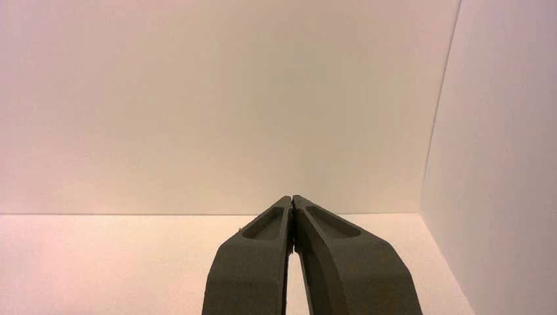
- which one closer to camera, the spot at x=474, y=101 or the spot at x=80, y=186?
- The spot at x=474, y=101
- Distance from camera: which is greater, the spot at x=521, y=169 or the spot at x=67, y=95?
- The spot at x=67, y=95
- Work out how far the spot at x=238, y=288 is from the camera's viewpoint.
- About 6.9 centimeters
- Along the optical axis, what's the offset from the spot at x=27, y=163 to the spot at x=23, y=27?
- About -14.2 centimeters
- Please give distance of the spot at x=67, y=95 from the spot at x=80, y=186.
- About 23.5 centimeters
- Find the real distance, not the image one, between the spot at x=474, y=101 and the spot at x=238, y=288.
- About 52.8 centimeters
